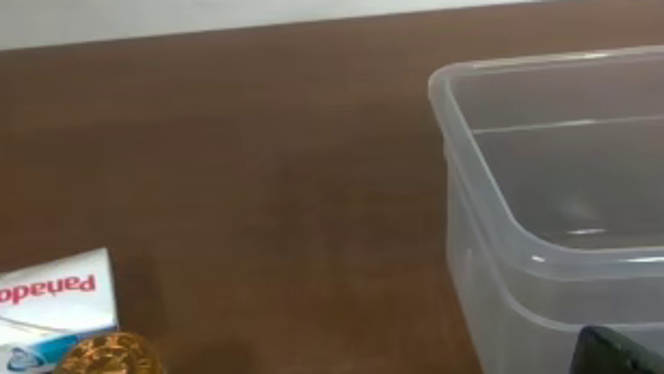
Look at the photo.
From where this photo was taken, how far away is the point at 241,52? Measure in meters. Digits only. 0.570
What's the depth of the point at 444,368 in this frame? Measure in meters. Digits only. 0.310
What is the depth separation between the point at 213,197 and the point at 94,1, the farther of the two? Measure in meters. Digits only. 0.173
The point at 472,217: less than 0.48 m from camera? yes
Distance of the point at 55,208 from the lens? Measure in meters. Digits only. 0.405
In this picture, how far from the camera is the point at 165,128? Measure in meters. Digits only. 0.476
Measure the point at 165,128 to the point at 472,217, straight line. Measure in meters. Digits only. 0.277
